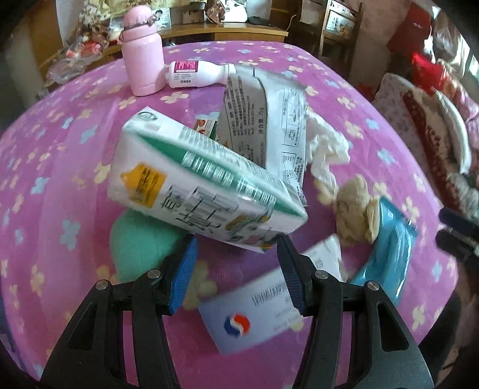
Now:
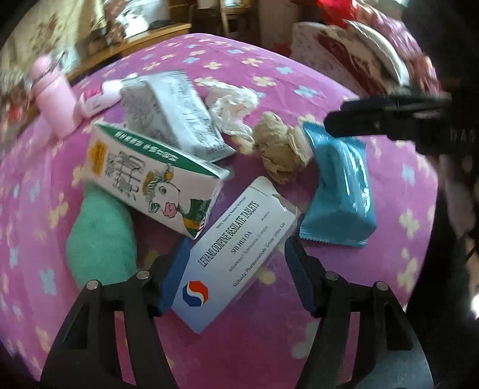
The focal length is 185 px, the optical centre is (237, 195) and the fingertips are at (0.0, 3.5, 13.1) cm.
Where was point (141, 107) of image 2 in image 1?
[244, 110]
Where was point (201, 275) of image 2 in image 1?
[250, 312]
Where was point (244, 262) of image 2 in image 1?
[291, 312]
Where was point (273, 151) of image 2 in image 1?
[352, 217]
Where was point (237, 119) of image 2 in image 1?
[326, 165]
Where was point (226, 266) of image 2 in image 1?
[274, 311]
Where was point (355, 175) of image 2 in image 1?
[401, 261]
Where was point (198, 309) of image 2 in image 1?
[234, 339]
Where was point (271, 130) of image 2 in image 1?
[357, 196]
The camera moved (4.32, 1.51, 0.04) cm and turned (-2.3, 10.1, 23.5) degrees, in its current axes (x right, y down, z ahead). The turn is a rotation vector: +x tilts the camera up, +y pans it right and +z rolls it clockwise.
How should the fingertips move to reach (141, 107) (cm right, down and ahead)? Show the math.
In image 1: (244, 110)
Lens distortion: too large to triangulate
Estimated depth ≈ 14.5 cm
Right of the camera ≈ -9.2 cm
Down from the camera ≈ -8.4 cm
From the fingertips = (right, down, depth) - fingertips = (-9.2, -8.4, 14.5) - (0.0, 3.5, 13.1) = (-9.2, -11.9, 1.4) cm
Would closing now pinch that exact spot? no
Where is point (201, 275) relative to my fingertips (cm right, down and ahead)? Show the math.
In image 1: (250, 312)
Lens distortion: too large to triangulate
Estimated depth ≈ 11.4 cm
Right of the camera ≈ -2.4 cm
Down from the camera ≈ 5.4 cm
From the fingertips = (right, down, depth) - fingertips = (-2.4, 5.4, 11.4) - (0.0, 3.5, 13.1) = (-2.4, 1.9, -1.7) cm
Would closing now pinch that exact spot? maybe
